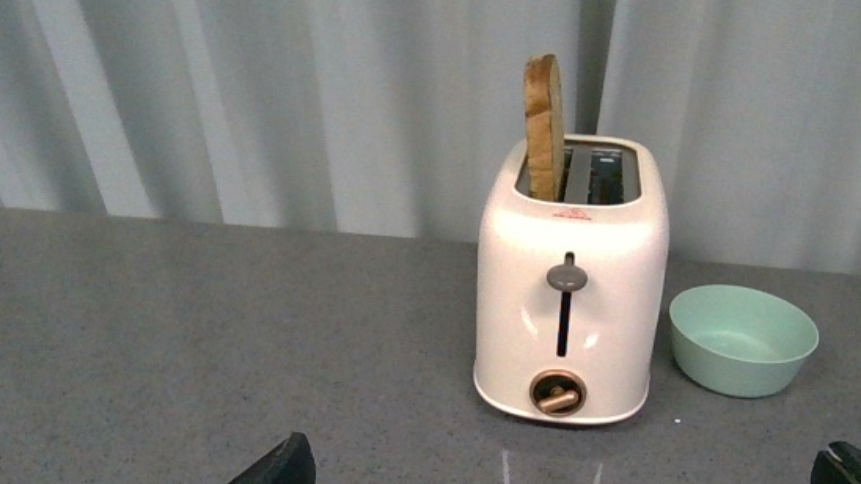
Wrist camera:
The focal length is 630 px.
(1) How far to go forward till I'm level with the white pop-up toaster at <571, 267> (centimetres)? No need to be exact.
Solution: 26 centimetres
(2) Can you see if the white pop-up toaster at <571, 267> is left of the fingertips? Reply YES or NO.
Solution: NO
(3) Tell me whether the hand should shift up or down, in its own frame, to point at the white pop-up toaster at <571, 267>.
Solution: down
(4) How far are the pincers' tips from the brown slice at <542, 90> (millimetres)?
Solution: 358 millimetres
